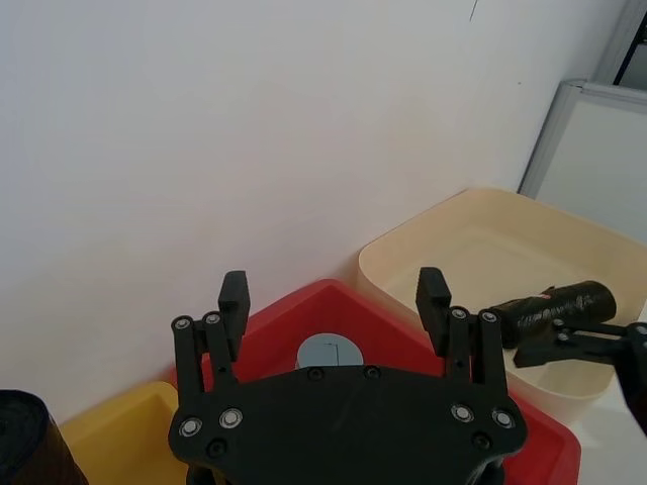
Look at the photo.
What depth does the camera see the cream basin at [445, 253] at?

The camera is 60.7 centimeters from the cream basin at [445, 253].

Give me the range from the camera to the spot at [145, 256].

It's about 22.4 centimeters away.

what depth is the spot at [581, 420] at

Maybe 37.7 centimeters.

The spot at [623, 165] closer than the spot at [291, 449]? Answer yes or no.

no

From where this photo was taken, how far away is the spot at [272, 425]?

Estimated at 10.7 centimeters.

Measure the spot at [272, 425] to the cream basin at [445, 253], straight line.

It comes to 54.0 centimeters.

